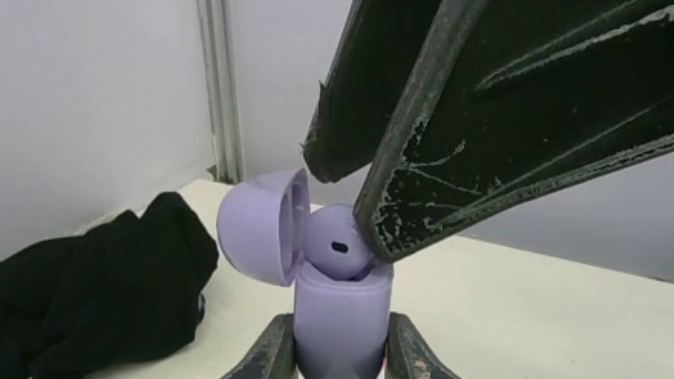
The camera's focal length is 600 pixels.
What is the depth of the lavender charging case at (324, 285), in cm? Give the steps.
True size ≈ 4.8 cm
Edge pixels: (255, 178), (379, 370)
Size in pixels = sqrt((379 - 255)^2 + (370 - 178)^2) = 229 px
Depth = focal length * true size / size in pixels = 600 * 4.8 / 229 = 12.6 cm
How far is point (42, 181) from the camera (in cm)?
69.3
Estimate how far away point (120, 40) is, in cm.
75.0
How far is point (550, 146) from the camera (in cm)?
11.6
